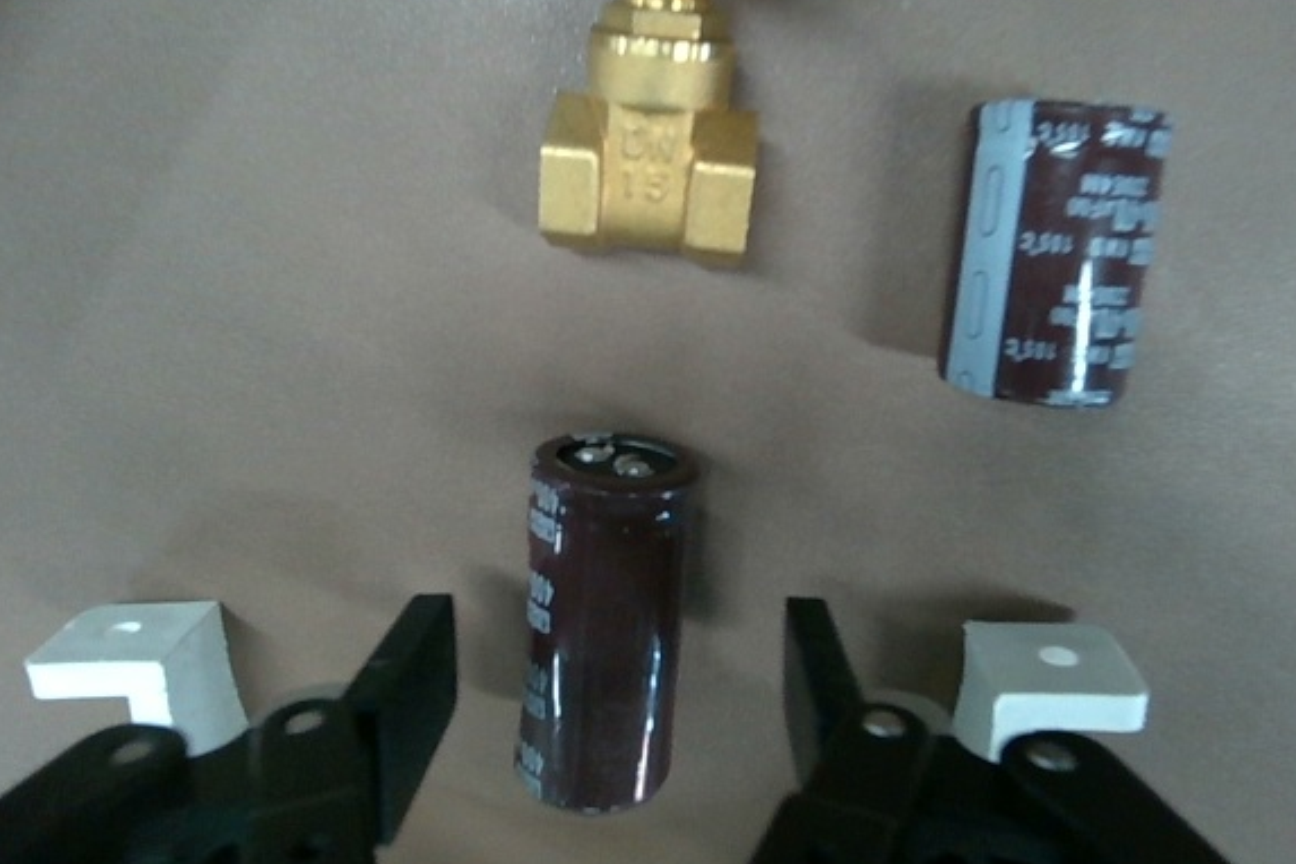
What does the dark brown electrolytic capacitor measure lengthwise in millimetres? Answer in JSON.
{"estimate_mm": 65}
How wide is the dark brown electrolytic capacitor, so I know how far to open the claw in millimetres? Answer in JSON.
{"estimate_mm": 26}
Tell me how far into the scene the dark brown electrolytic capacitor sits, measured from the camera. Give it in millimetres. Answer in JSON.
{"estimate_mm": 142}
